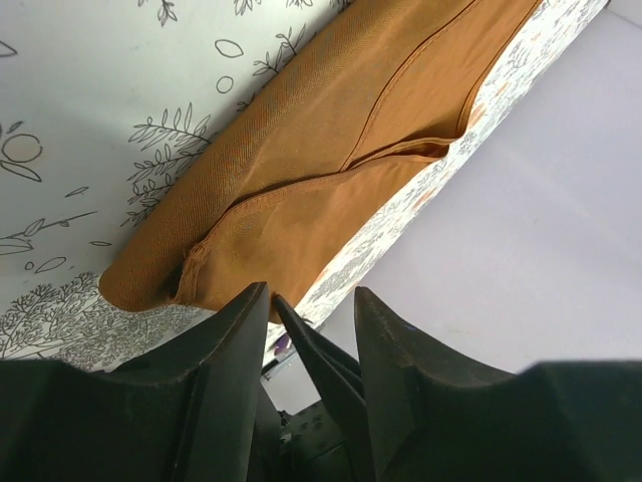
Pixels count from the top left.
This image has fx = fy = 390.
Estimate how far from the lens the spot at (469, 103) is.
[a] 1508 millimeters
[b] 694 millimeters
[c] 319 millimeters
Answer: c
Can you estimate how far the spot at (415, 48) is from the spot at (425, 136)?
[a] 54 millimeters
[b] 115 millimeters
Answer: b
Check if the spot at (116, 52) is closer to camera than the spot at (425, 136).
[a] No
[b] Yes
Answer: b
